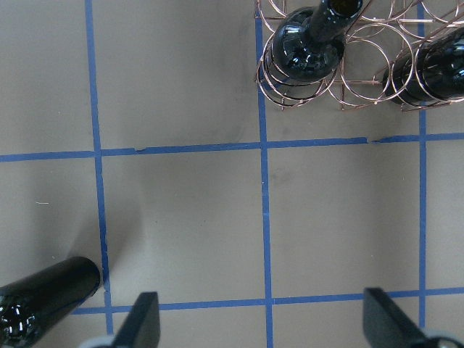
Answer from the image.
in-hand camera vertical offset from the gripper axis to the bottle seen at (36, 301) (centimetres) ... down 9.5
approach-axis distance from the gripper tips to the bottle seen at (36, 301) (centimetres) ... 18.9
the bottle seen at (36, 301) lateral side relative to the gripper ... left
